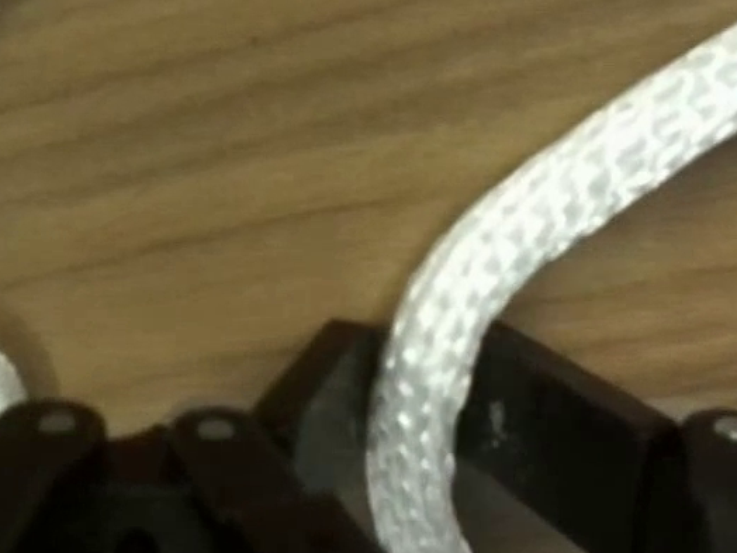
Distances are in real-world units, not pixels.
[INFO] straight-line distance the point at column 94, row 484 to the point at column 269, row 352: 0.057 metres
[INFO] 3D distance between the point at column 101, row 434 and the point at column 35, row 365: 0.049 metres
[INFO] which nearer the point at column 269, row 352 or the point at column 101, row 434: the point at column 101, row 434
